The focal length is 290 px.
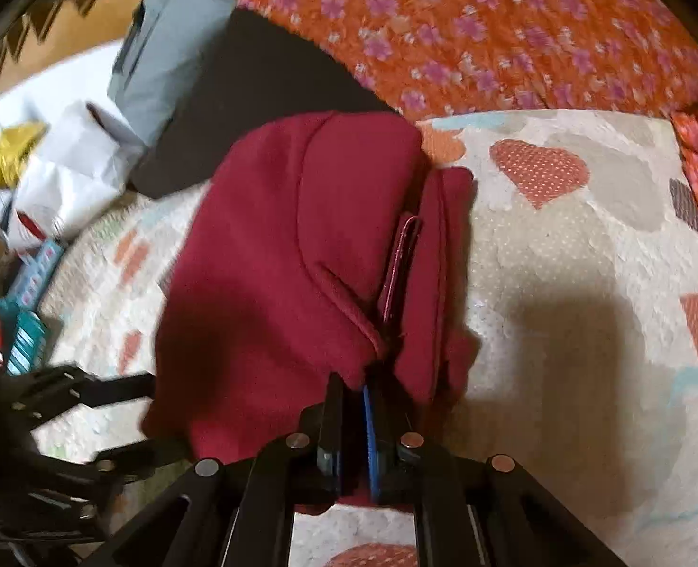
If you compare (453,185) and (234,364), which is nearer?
(234,364)

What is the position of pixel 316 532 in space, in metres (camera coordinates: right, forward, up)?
(-0.016, 0.107, -0.124)

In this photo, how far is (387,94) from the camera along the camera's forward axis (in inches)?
12.24

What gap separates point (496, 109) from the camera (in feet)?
0.926

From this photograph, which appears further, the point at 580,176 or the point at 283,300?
the point at 580,176

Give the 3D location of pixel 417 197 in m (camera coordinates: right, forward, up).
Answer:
(0.038, 0.153, 0.048)

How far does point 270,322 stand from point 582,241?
7.71 inches

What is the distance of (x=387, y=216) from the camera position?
0.137 meters

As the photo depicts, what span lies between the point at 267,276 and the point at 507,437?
0.146 meters

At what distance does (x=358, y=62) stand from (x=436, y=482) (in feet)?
1.274

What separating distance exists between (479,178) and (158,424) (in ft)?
0.944

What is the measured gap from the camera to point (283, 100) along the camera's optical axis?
34.1cm

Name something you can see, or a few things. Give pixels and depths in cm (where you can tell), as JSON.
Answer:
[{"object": "red garment", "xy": [273, 277], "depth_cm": 14.8}, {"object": "grey pillow", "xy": [164, 63]}]

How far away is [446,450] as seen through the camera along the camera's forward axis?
0.068 metres

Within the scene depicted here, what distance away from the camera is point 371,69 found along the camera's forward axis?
287 millimetres

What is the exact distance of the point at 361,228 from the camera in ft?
0.453

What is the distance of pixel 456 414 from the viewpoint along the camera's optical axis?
125mm

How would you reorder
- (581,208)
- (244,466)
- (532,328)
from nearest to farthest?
(244,466) < (532,328) < (581,208)
